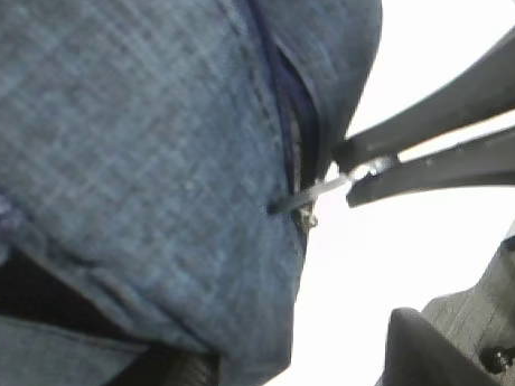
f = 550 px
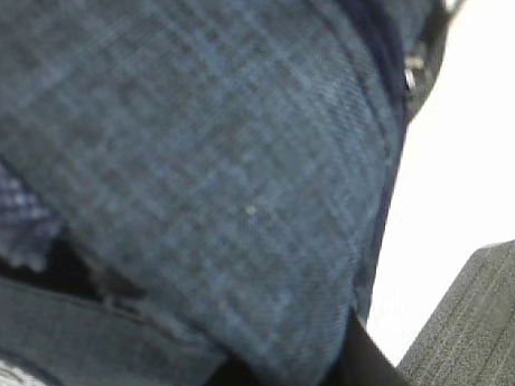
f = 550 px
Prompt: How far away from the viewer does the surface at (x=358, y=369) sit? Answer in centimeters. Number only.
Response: 8.6

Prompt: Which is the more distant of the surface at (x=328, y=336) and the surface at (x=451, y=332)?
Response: surface at (x=451, y=332)

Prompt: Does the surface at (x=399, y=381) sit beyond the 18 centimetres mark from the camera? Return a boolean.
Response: false

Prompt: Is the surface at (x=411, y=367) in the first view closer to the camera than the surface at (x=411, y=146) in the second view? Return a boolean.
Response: true

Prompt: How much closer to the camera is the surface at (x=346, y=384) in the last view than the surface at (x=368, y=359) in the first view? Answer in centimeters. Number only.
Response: 25.6

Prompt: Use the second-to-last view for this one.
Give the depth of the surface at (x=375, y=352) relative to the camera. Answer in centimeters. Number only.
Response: 34.3

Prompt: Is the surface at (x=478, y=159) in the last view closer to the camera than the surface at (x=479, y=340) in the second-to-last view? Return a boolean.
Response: true

